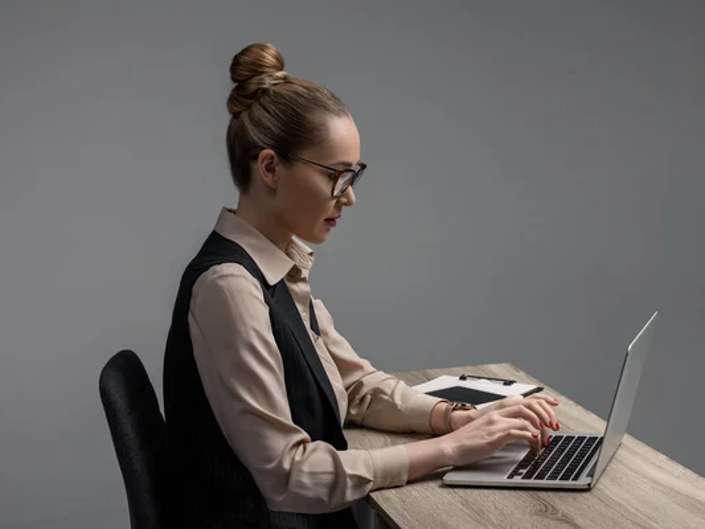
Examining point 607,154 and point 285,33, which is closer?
point 285,33

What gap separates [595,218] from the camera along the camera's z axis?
14.2 ft

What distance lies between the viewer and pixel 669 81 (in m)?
4.35

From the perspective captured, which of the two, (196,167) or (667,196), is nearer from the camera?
(196,167)

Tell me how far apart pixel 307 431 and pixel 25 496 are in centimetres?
200

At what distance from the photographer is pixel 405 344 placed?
13.4ft

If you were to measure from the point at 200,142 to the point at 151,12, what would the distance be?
45 cm

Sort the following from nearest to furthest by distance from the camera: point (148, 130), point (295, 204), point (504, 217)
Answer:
1. point (295, 204)
2. point (148, 130)
3. point (504, 217)

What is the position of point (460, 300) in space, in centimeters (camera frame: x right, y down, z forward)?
(43, 14, 415)

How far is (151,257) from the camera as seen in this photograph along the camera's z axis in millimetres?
3529

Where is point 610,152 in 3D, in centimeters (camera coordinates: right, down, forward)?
(107, -46, 431)

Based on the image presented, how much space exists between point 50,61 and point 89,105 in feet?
0.59

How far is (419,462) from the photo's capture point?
1.81 meters

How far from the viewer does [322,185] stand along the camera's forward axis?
6.08ft

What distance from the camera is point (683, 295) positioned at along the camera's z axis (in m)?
4.54

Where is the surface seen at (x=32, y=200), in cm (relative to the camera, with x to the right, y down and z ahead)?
(-103, -21, 336)

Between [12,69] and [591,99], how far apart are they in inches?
88.8

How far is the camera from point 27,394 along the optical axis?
11.3 feet

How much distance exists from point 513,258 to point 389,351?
0.65 meters

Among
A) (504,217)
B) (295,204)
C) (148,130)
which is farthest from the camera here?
(504,217)

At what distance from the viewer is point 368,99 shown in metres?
3.80

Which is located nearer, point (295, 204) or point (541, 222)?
point (295, 204)

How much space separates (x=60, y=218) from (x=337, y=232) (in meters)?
1.00
